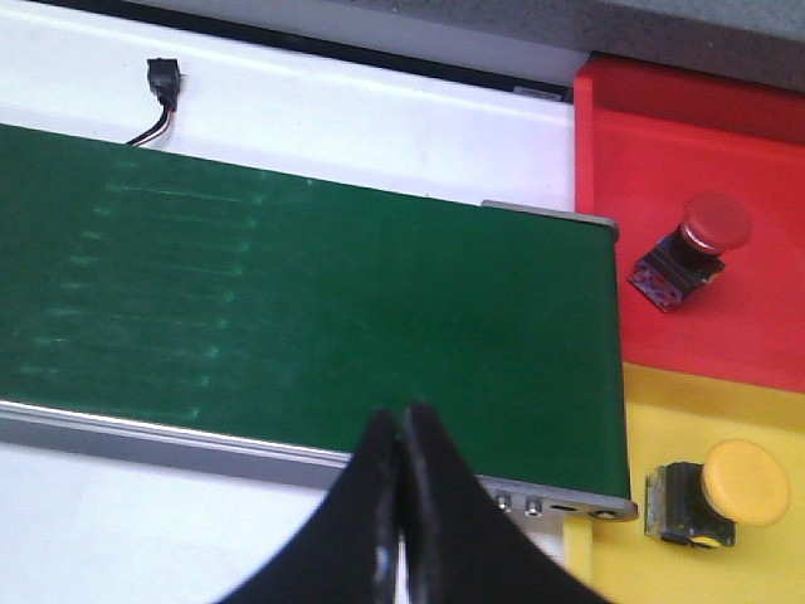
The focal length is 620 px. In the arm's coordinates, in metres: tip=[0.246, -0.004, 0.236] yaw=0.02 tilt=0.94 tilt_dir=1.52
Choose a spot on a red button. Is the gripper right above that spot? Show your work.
Red button: pixel (705, 233)
Where the gripper would land: (380, 585)
Offset right in the image ≈ 0.180 m
Offset up in the image ≈ 0.175 m
Image right, in the arm's axes = (cos(yaw), sin(yaw)) = (cos(0.02), sin(0.02)) = (1.000, 0.020)
Image up, in the arm's axes = (-sin(yaw), cos(yaw)) = (-0.020, 1.000)
Move = offset right × image right + offset up × image up = 0.180 × (1.000, 0.020) + 0.175 × (-0.020, 1.000) = (0.176, 0.179) m
New position = tip + move = (0.246, -0.004) + (0.176, 0.179) = (0.422, 0.175) m
Length of the move = √(0.176² + 0.179²) = 0.251 m
Lined up (within 0.02 m)? 0.251 ≥ 0.02, so no
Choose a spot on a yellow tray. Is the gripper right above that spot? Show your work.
Yellow tray: pixel (755, 415)
Where the gripper would land: (380, 585)
Offset right in the image ≈ 0.221 m
Offset up in the image ≈ 0.099 m
Image right, in the arm's axes = (cos(yaw), sin(yaw)) = (cos(0.02), sin(0.02)) = (1.000, 0.020)
Image up, in the arm's axes = (-sin(yaw), cos(yaw)) = (-0.020, 1.000)
Move = offset right × image right + offset up × image up = 0.221 × (1.000, 0.020) + 0.099 × (-0.020, 1.000) = (0.219, 0.103) m
New position = tip + move = (0.246, -0.004) + (0.219, 0.103) = (0.465, 0.099) m
Length of the move = √(0.219² + 0.103²) = 0.242 m
Lined up (within 0.02 m)? 0.242 ≥ 0.02, so no
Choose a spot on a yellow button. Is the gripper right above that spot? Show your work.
Yellow button: pixel (736, 485)
Where the gripper would land: (380, 585)
Offset right in the image ≈ 0.156 m
Offset up in the image ≈ 0.039 m
Image right, in the arm's axes = (cos(yaw), sin(yaw)) = (cos(0.02), sin(0.02)) = (1.000, 0.020)
Image up, in the arm's axes = (-sin(yaw), cos(yaw)) = (-0.020, 1.000)
Move = offset right × image right + offset up × image up = 0.156 × (1.000, 0.020) + 0.039 × (-0.020, 1.000) = (0.155, 0.042) m
New position = tip + move = (0.246, -0.004) + (0.155, 0.042) = (0.401, 0.038) m
Length of the move = √(0.155² + 0.042²) = 0.161 m
Lined up (within 0.02 m)? 0.161 ≥ 0.02, so no
